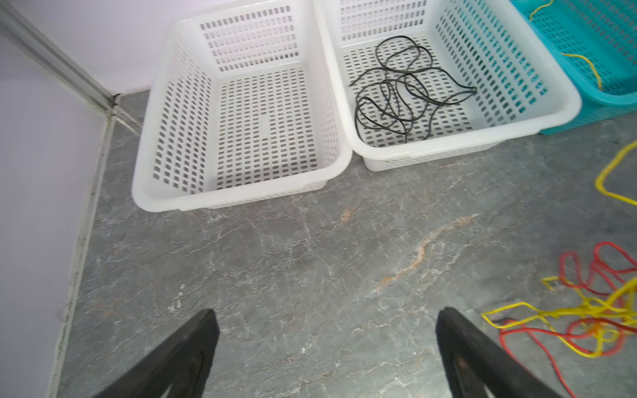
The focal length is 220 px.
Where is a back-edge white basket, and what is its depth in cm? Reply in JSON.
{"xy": [478, 37], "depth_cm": 35.2}
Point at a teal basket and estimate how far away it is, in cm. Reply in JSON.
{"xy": [587, 18], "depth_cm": 41.3}
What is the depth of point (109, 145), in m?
0.44
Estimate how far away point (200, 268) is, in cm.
32.9
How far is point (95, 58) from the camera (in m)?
0.45
